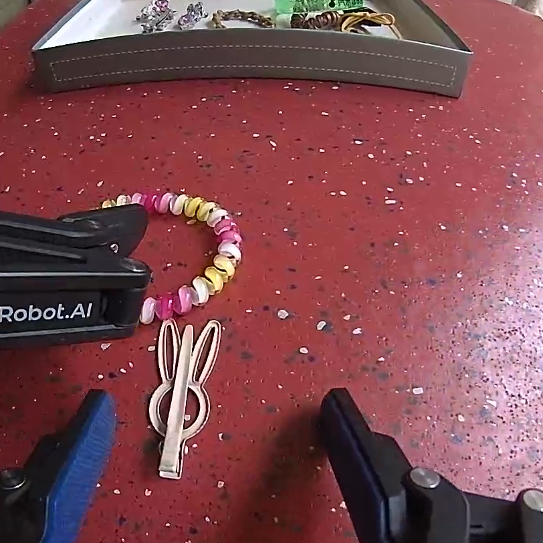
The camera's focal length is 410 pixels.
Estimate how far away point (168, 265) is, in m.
0.161
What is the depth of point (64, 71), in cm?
23.3
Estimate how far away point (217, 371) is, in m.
0.137
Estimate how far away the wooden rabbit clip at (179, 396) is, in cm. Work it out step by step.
True size: about 1.8 cm
Edges: (153, 393), (208, 401)
Apparent size = sqrt((208 - 153)^2 + (401 - 393)^2) = 56 px
Depth = focal length * true size / apparent size = 410 * 1.8 / 56 = 13.2 cm
